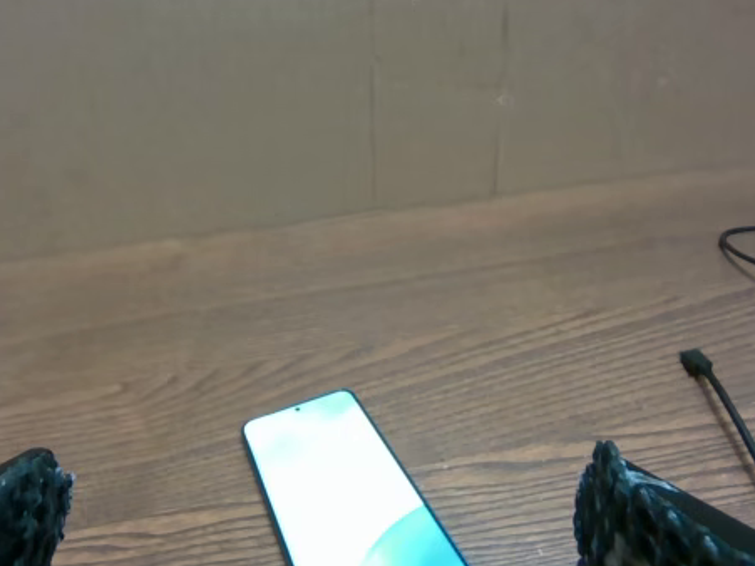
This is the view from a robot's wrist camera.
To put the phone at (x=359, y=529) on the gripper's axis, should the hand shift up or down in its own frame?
down

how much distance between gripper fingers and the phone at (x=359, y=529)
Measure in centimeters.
19.2

